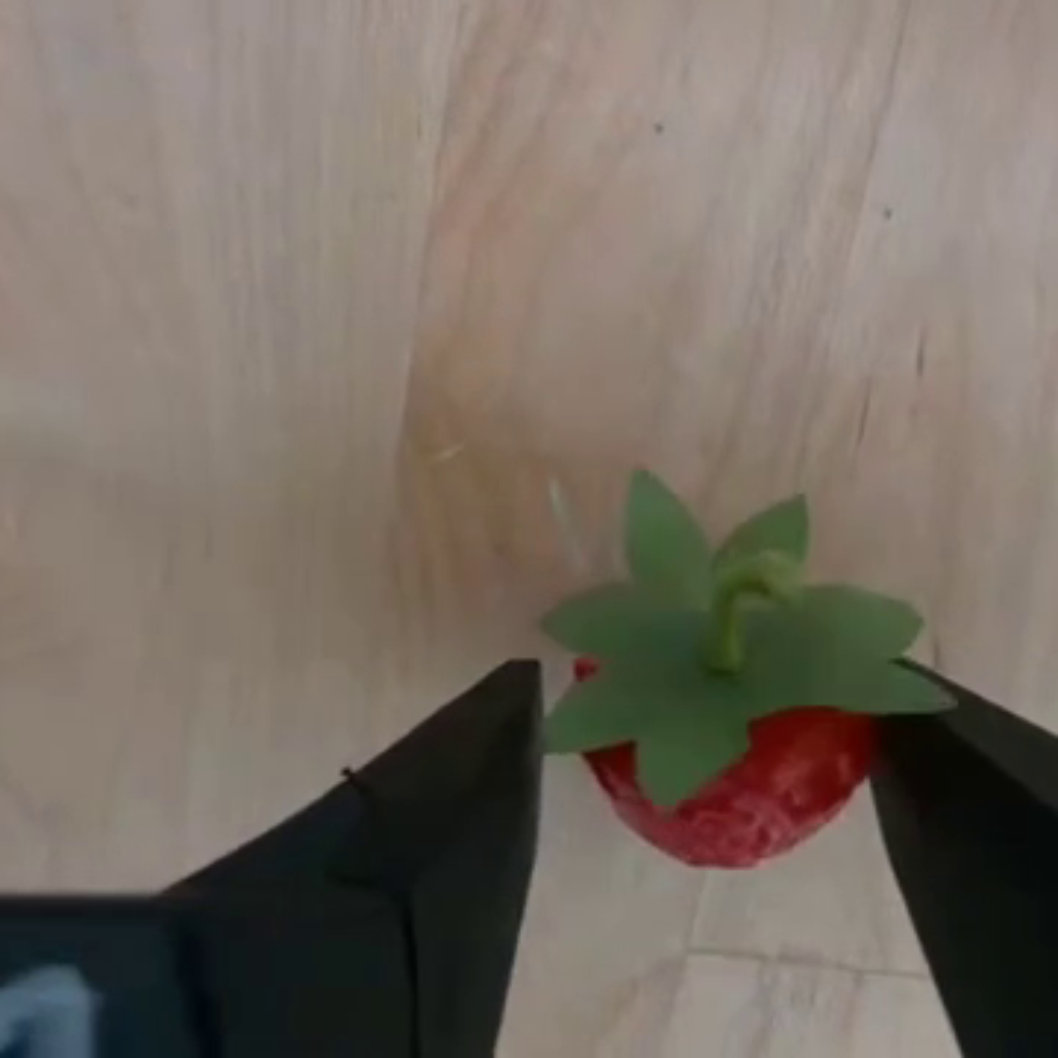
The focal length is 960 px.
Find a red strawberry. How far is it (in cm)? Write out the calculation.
Position in the image: (777, 794)
Endpoints: (621, 817), (869, 768)
Size in pixels = √((869 - 621)² + (817 - 768)²) = 253 px
Real size ≈ 2.6 cm
Depth = focal length × real size / size in pixels = 960 × 2.6 / 253 = 9.9 cm
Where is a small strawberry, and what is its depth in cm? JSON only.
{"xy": [739, 680], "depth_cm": 9.6}
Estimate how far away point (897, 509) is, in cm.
11.7
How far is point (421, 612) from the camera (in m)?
0.116
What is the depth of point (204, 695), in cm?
11.6
